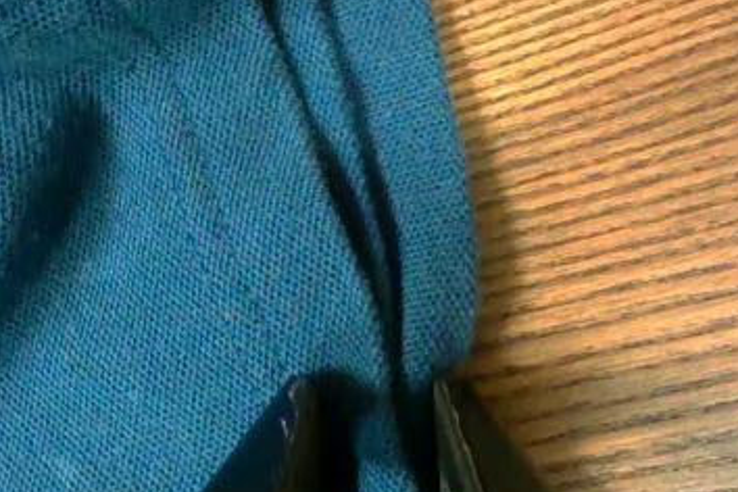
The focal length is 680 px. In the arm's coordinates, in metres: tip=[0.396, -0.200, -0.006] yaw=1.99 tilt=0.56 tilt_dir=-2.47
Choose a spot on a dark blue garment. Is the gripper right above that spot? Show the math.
Dark blue garment: at (103, 213)
Spot straight below the gripper: (391, 406)
Error right in the image ≈ -0.048 m
Error up in the image ≈ 0.028 m
Image right, in the arm's axes = (cos(yaw), sin(yaw)) = (cos(1.99), sin(1.99)) = (-0.407, 0.913)
Image up, in the arm's axes = (-sin(yaw), cos(yaw)) = (-0.913, -0.407)
Move = error right × image right + error up × image up = -0.048 × (-0.407, 0.913) + 0.028 × (-0.913, -0.407) = (-0.006, -0.055) m
Target = tip + move = (0.396, -0.200) + (-0.006, -0.055) = (0.390, -0.255) m
Length of the move = √((-0.006)² + (-0.055)²) = 0.055 m
Lined up (within 0.02 m)? 0.055 ≥ 0.02, so no
